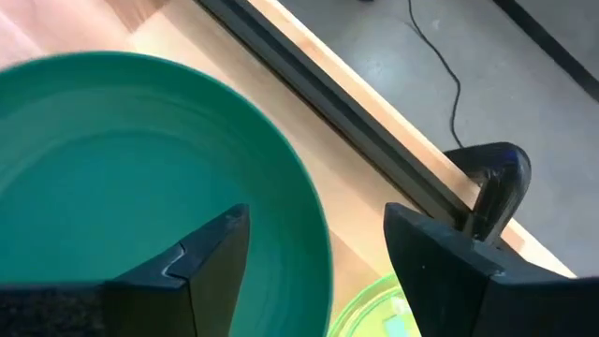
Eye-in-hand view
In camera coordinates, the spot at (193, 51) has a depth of 21.4cm.
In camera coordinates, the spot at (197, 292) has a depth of 6.3cm.
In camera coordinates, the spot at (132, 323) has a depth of 4.2cm.
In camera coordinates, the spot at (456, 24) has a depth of 118.0cm.
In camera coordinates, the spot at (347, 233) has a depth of 21.7cm.
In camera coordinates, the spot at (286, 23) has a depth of 21.5cm.
